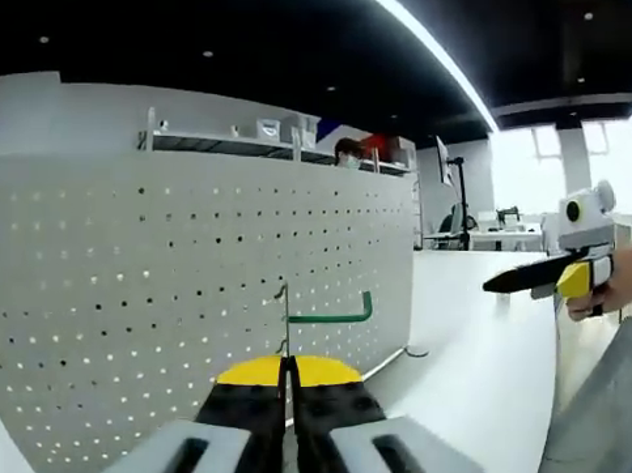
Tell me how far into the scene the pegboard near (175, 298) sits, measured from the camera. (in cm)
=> About 24.0 cm
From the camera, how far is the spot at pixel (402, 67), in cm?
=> About 283.2 cm
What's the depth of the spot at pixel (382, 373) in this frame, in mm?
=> About 482 mm
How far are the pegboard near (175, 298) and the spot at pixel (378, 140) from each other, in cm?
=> About 488.1 cm
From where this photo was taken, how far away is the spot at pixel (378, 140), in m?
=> About 4.617 m
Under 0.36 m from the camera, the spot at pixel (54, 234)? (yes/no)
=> Yes
